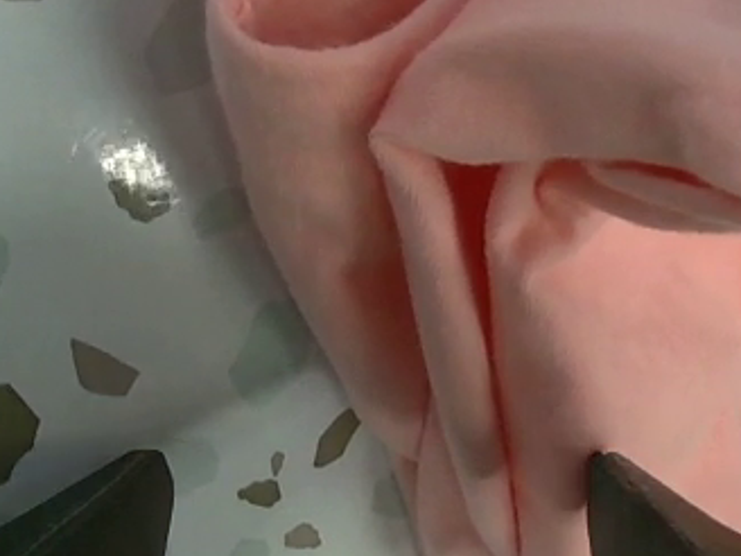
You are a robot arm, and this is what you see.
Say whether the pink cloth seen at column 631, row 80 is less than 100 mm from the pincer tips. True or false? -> True
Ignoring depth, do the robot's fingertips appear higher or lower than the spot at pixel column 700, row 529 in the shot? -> Higher
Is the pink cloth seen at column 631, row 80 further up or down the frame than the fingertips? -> Up
